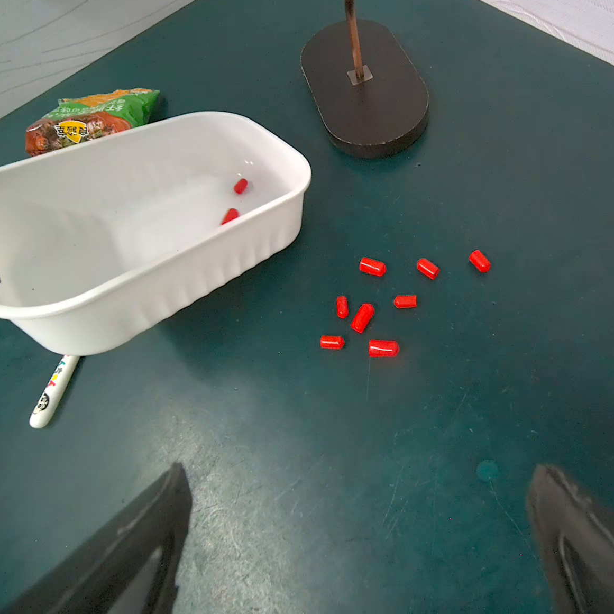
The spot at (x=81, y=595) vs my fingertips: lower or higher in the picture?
Lower.

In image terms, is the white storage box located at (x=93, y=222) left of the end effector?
Yes.

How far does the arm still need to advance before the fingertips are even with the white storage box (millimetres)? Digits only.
253

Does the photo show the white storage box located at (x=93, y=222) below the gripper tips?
No.

